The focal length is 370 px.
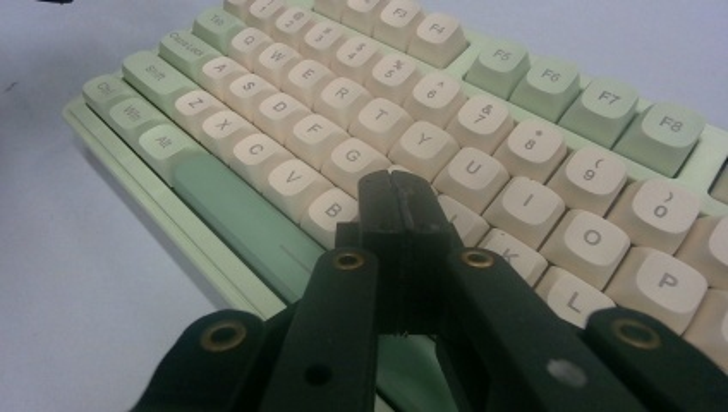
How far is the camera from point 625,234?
0.099 meters

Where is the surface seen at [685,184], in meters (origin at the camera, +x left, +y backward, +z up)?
(-0.096, -0.110, 0.006)

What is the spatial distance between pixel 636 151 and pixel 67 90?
262mm

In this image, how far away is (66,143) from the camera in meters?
0.176

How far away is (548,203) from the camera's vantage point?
10.5cm

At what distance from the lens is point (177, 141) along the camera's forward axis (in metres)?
0.134

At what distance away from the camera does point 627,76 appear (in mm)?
180

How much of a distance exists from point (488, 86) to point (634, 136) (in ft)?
0.161

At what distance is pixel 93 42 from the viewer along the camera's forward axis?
225mm

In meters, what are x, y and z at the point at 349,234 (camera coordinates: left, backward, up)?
(0.003, -0.086, -0.007)

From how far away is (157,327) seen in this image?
0.409 ft

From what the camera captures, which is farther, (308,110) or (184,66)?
(184,66)

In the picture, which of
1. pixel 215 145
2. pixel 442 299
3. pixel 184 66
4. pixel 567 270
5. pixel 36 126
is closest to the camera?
pixel 442 299

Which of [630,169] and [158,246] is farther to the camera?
[158,246]

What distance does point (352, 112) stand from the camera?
0.134 meters

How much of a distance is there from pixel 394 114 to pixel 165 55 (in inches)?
4.42

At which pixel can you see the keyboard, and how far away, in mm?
(284,78), 149 mm

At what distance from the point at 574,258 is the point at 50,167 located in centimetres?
21.2
